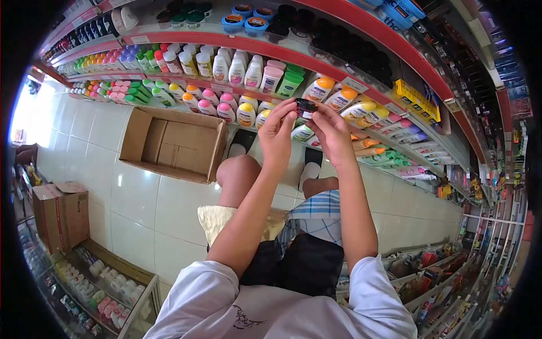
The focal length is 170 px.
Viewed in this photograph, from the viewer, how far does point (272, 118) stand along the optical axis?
323 millimetres

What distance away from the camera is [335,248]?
1.367 ft

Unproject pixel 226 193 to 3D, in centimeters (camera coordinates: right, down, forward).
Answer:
(-11.4, 5.3, 39.5)

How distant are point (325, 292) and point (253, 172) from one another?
37.9 cm

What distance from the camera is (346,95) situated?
1.504 ft

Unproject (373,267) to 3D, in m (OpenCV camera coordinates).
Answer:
(0.202, 0.199, 0.271)

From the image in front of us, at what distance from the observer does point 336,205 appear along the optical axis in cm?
43.1

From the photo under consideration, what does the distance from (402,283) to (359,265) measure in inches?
36.40

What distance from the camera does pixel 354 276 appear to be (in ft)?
0.975

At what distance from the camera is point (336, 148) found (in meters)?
0.317

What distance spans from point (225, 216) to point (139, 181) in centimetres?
232.2

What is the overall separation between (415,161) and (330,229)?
0.841 meters

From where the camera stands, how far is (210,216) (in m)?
0.384

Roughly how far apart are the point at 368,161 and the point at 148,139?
1286 millimetres

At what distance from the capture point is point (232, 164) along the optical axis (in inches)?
16.80

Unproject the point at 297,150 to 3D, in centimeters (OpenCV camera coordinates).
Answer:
(13.7, -11.8, 102.3)

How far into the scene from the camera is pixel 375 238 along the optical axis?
0.333 meters
